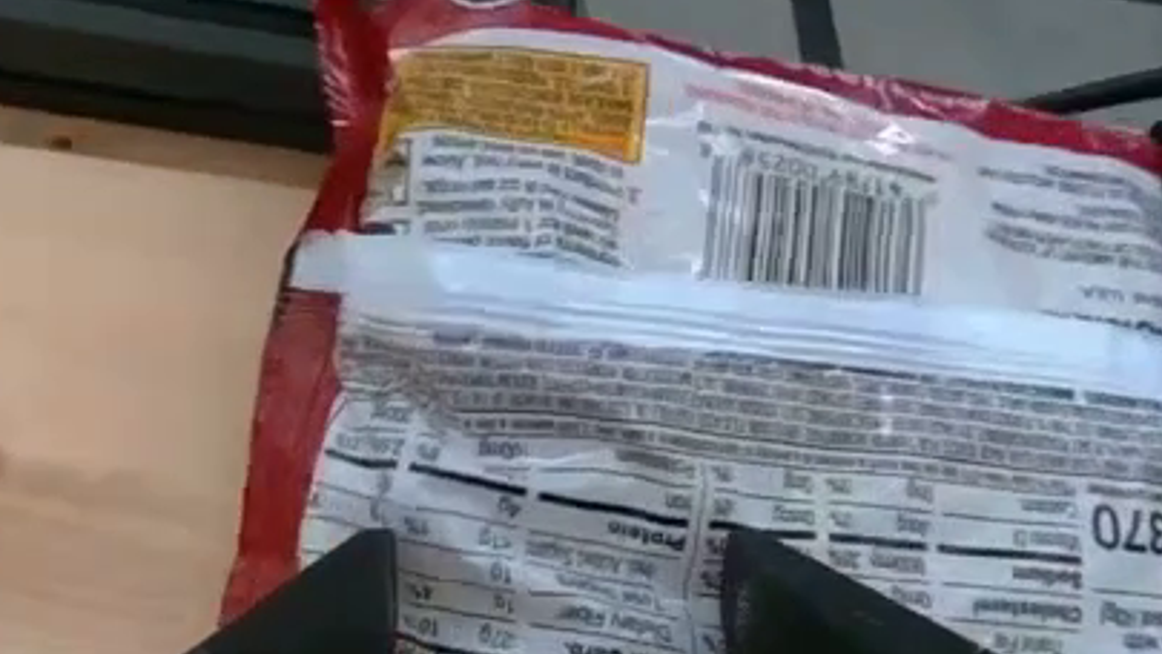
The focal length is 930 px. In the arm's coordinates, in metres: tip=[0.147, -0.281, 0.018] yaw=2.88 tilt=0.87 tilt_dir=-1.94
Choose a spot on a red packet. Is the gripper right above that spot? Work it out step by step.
Red packet: pixel (764, 382)
Going straight down, the gripper lands at: (568, 569)
Gap right in the image ≈ 0.022 m
Gap up in the image ≈ 0.019 m
Image right, in the arm's axes = (cos(yaw), sin(yaw)) = (cos(2.88), sin(2.88)) = (-0.966, 0.259)
Image up, in the arm's axes = (-sin(yaw), cos(yaw)) = (-0.259, -0.966)
Move = gap right × image right + gap up × image up = 0.022 × (-0.966, 0.259) + 0.019 × (-0.259, -0.966) = (-0.026, -0.013) m
Target = tip + move = (0.147, -0.281) + (-0.026, -0.013) = (0.121, -0.294) m
Distance to move = √((-0.026)² + (-0.013)²) = 0.029 m
Lined up (within 0.02 m)? 0.029 ≥ 0.02, so no
